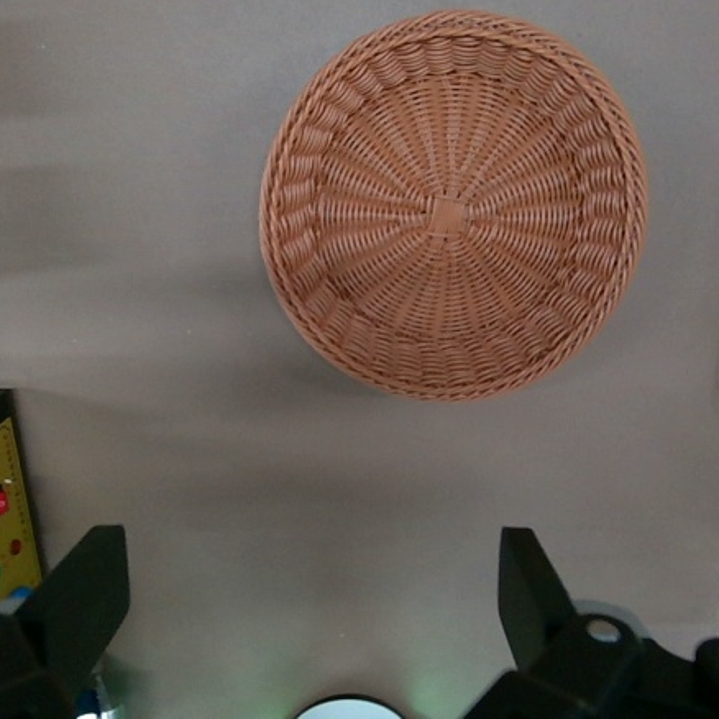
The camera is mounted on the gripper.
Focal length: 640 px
Input: Which horizontal and vertical shift centers the end effector on the round reddish-brown basket at pixel [453, 214] (m)?
Output: right by 0.087 metres; up by 0.089 metres
Input: Would moving the gripper 0.2 metres in its pointing direction leave it still before the round reddish-brown basket at pixel [453, 214]? Reply YES or NO.
Output: YES
